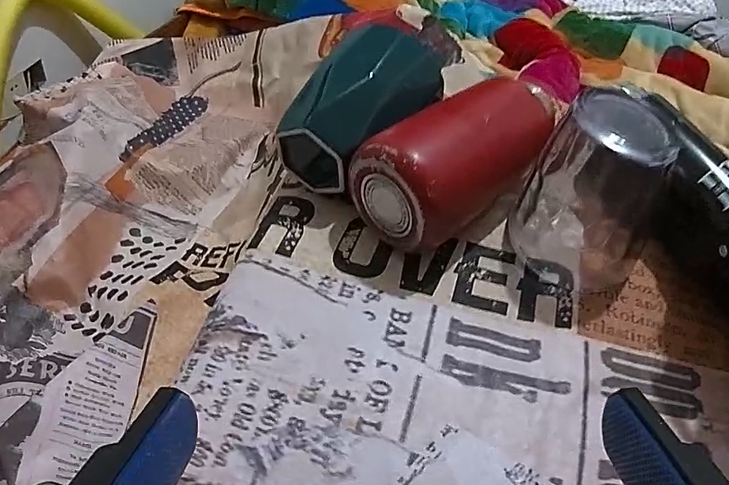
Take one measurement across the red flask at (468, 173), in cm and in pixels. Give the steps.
Physical size ≈ 6.0 cm
Endpoints: (431, 105), (489, 211)
Size in pixels = √((489 - 431)² + (211 - 105)²) = 121 px
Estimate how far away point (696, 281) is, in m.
0.250
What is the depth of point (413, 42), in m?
0.256
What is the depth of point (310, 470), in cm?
17.2
